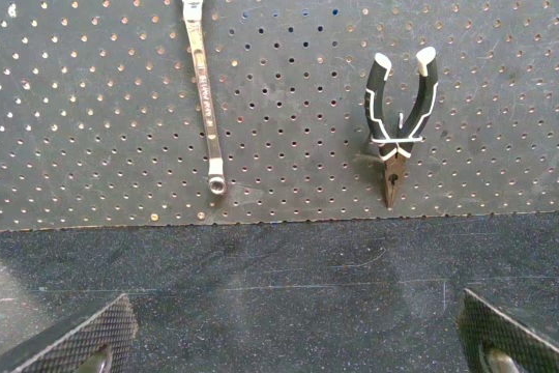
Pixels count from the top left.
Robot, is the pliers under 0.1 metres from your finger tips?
no

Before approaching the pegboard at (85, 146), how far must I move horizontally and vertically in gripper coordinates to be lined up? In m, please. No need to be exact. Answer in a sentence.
Go 0.22 metres to the left and 0.04 metres down.

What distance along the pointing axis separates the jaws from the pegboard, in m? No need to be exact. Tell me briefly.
About 0.23 metres along the axis.

